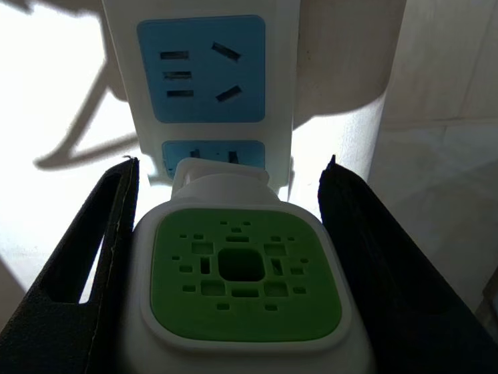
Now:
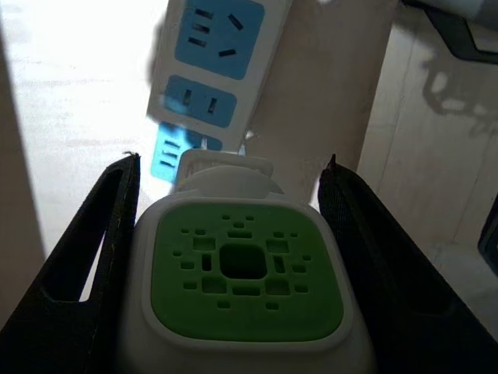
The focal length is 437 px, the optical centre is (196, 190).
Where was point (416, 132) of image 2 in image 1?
[417, 7]
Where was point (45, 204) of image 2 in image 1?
[13, 257]
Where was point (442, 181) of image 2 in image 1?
[447, 57]
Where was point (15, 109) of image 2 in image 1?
out of view
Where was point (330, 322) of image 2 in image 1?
on the gripper
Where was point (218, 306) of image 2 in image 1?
on the gripper
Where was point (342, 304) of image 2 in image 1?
on the gripper
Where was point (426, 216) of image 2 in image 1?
[432, 96]
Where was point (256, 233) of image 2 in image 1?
on the gripper
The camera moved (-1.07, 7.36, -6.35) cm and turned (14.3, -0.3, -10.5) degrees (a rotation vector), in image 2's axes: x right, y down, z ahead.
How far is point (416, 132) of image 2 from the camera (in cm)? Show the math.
Same point in image 1: (417, 7)
Lens distortion: small
Without the rotation = (417, 7) rotated by (-14.3, 0.3, 10.5) degrees = (426, 164)
Disparity in y = 164 − 132 = 32 px
Pixels from centre = 164 − 190 = -26 px
Depth = (focal length × move down − pixels from centre × move ahead) ÷ disparity = (437 × 7.36 − (-26) × (-6.35)) ÷ 32 = (3216.32 − 165.1) ÷ 32 = 3051.22 ÷ 32 = 95.4 cm
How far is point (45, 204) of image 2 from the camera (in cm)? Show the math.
Same point in image 1: (13, 257)
Lens distortion: small
Without the rotation = (13, 257) rotated by (-14.3, 0.3, 10.5) degrees = (-16, 337)
Disparity in y = 337 − 204 = 133 px
Pixels from centre = 337 − 190 = 147 px
Depth = (focal length × move down − pixels from centre × move ahead) ÷ disparity = (437 × 7.36 − 147 × (-6.35)) ÷ 133 = (3216.32 − (-933.45)) ÷ 133 = 4149.77 ÷ 133 = 31.2 cm
